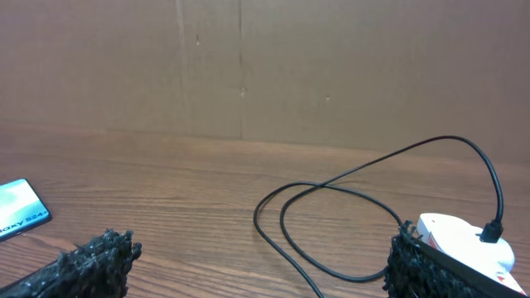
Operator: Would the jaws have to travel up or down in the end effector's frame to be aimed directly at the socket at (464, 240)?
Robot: Move down.
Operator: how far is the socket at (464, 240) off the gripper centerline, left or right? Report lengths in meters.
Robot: Just about 0.208 m right.
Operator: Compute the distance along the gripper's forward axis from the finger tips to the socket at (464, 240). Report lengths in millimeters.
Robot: 141 mm.
